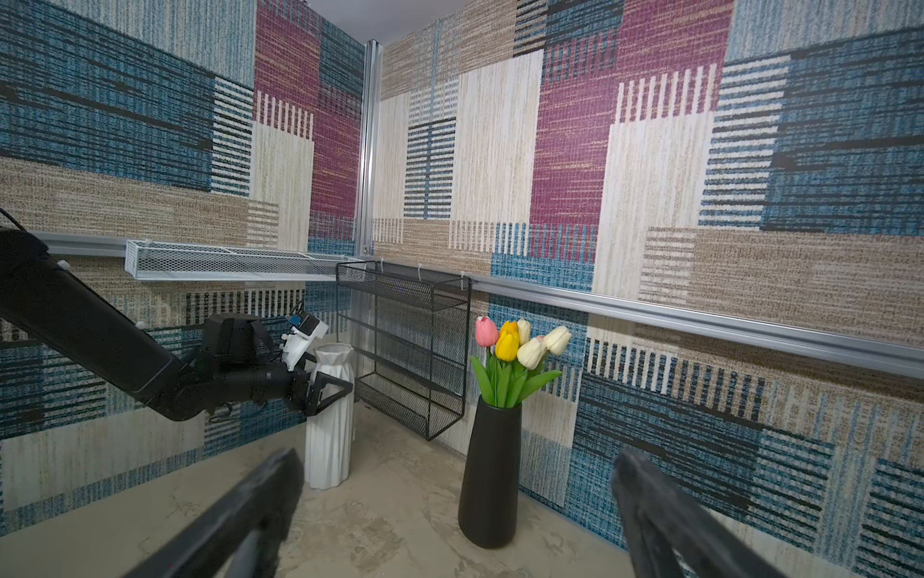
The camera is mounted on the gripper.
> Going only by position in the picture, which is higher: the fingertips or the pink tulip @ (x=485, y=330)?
The pink tulip @ (x=485, y=330).
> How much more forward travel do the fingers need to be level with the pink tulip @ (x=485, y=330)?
Approximately 0.366 m.
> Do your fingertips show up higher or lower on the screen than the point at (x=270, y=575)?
Higher.
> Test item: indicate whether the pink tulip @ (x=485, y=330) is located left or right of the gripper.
Right.
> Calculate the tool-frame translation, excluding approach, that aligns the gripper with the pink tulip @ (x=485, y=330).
Right: 0.050 m; down: 0.203 m.
